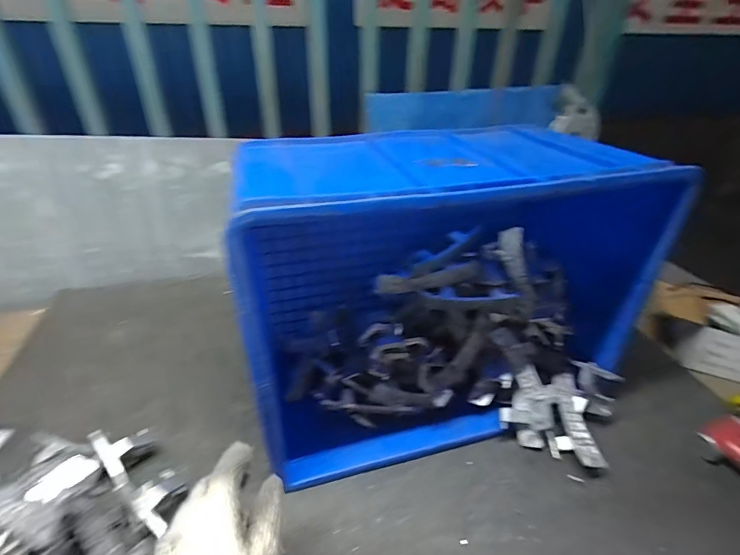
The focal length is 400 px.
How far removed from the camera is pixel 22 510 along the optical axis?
0.371 meters

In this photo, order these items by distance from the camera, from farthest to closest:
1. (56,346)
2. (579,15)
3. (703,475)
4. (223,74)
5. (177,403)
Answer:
(579,15), (223,74), (56,346), (177,403), (703,475)

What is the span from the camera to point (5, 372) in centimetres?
69.0

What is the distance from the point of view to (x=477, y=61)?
0.989m

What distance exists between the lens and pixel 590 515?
0.526 meters

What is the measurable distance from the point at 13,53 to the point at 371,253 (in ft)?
2.477

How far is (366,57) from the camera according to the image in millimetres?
917

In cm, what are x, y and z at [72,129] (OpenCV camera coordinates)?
(-60.8, -30.1, 81.0)

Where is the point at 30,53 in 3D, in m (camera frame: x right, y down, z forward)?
(-0.630, -0.415, 0.736)

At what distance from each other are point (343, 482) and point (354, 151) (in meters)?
0.459

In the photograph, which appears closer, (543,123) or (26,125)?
(26,125)

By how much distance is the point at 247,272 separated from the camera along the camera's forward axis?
0.358 meters

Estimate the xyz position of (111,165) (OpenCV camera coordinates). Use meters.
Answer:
(-0.538, -0.234, 0.827)

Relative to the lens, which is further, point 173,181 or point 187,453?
point 173,181

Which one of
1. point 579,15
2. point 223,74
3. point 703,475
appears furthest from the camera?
point 579,15

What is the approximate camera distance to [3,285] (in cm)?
87.8

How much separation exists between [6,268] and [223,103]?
0.591 meters

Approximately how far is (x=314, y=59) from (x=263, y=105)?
15.5cm

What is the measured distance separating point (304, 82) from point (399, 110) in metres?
0.229

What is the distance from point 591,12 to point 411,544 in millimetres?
1254

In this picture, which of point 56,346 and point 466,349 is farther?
point 56,346

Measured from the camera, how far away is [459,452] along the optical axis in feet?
1.978

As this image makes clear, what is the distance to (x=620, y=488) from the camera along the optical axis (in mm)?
549
